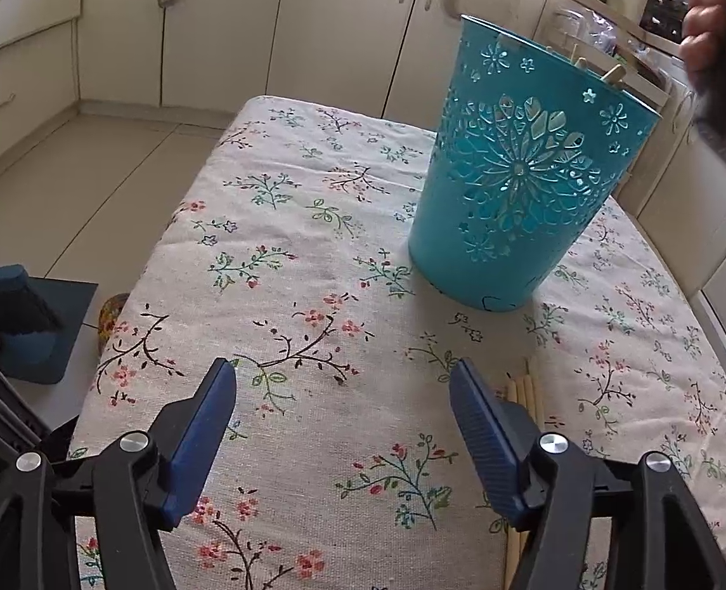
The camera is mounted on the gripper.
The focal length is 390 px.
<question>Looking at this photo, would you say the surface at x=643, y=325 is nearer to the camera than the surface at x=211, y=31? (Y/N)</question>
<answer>Y</answer>
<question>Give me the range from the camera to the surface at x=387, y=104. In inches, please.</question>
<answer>The surface at x=387, y=104 appears at a camera distance of 42.5 inches.</answer>
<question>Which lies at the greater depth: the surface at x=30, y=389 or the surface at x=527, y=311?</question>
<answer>Between the surface at x=30, y=389 and the surface at x=527, y=311, the more distant from the lens is the surface at x=30, y=389.</answer>
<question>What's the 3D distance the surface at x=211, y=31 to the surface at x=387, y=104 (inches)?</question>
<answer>In the real scene, the surface at x=211, y=31 and the surface at x=387, y=104 are separated by 23.2 inches, point to point.</answer>
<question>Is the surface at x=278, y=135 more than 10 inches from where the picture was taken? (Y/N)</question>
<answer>Y</answer>
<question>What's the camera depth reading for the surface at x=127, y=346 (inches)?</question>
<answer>The surface at x=127, y=346 has a depth from the camera of 6.2 inches.</answer>
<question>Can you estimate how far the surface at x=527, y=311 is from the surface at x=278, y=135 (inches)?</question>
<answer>Going straight from the surface at x=278, y=135 to the surface at x=527, y=311 covers 10.2 inches.</answer>
